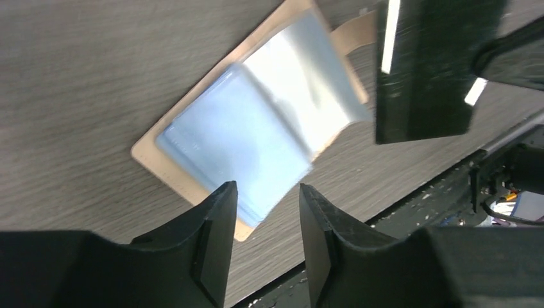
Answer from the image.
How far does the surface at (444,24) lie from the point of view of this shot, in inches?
About 4.8 inches.
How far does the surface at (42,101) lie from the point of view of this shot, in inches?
About 5.4 inches.
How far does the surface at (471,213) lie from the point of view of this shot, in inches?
About 14.9 inches.
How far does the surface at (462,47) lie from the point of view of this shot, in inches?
About 5.0 inches.
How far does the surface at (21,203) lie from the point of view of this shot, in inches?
About 5.6 inches.
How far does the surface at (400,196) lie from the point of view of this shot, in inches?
About 11.7 inches.
